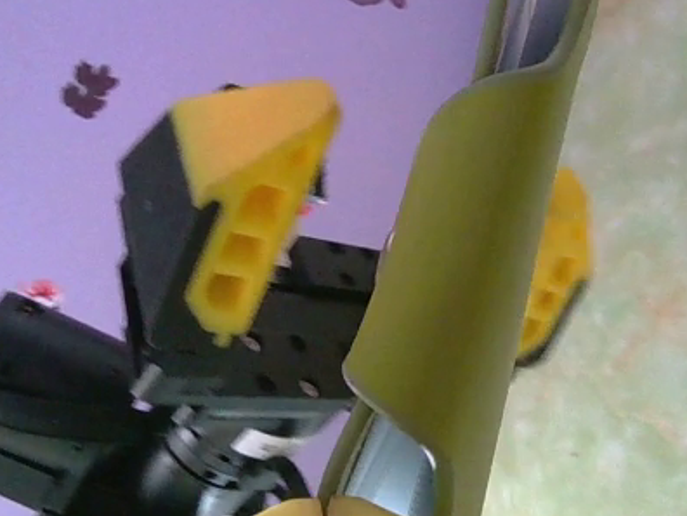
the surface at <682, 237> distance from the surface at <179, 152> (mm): 325
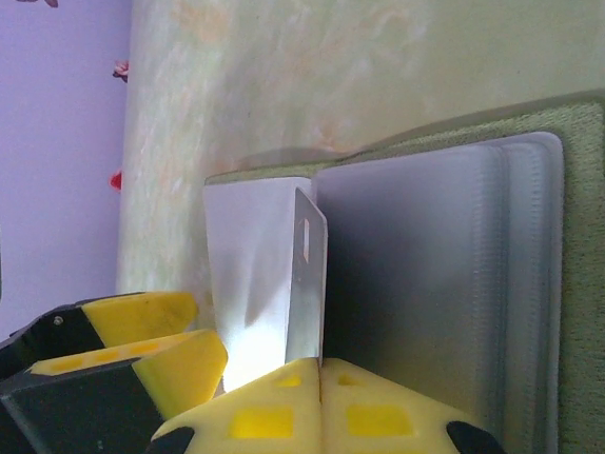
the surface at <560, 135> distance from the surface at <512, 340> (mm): 40
